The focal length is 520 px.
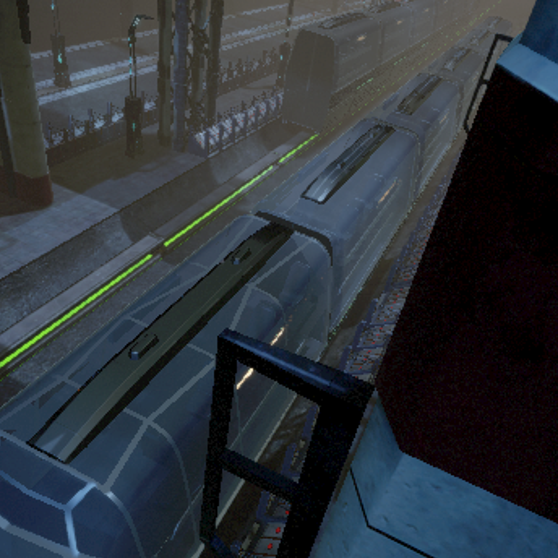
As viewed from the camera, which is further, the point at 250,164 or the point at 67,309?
the point at 250,164

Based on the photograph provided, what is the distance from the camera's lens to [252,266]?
9321 millimetres

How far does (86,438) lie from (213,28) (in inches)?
844

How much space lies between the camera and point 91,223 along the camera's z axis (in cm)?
1878

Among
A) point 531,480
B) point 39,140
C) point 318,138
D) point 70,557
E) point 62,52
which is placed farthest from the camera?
point 318,138

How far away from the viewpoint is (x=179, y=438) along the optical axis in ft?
26.1

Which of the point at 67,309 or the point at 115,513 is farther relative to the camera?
the point at 67,309

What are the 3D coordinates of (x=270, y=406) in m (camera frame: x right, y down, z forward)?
(-0.17, 2.87, 11.47)

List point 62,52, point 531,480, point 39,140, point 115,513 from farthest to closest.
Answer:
point 62,52 > point 39,140 > point 115,513 > point 531,480

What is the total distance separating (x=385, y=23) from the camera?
35.2 metres

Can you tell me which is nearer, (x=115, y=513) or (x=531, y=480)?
(x=531, y=480)

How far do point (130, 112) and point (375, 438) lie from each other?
22411mm

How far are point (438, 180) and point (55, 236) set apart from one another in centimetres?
1944

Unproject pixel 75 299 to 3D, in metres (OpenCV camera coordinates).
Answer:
(-6.07, 0.67, 16.03)

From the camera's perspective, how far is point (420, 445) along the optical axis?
1.56 metres

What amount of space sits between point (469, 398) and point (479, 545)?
702 millimetres

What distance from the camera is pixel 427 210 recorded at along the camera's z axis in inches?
831

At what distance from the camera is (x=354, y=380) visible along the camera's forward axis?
2191 millimetres

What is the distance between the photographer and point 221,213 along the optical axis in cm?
2274

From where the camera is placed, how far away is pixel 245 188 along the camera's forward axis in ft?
80.3

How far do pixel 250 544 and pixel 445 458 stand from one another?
9893 millimetres

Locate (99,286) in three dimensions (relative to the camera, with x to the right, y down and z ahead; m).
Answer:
(-5.58, 0.29, 16.72)

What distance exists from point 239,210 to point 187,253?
422cm
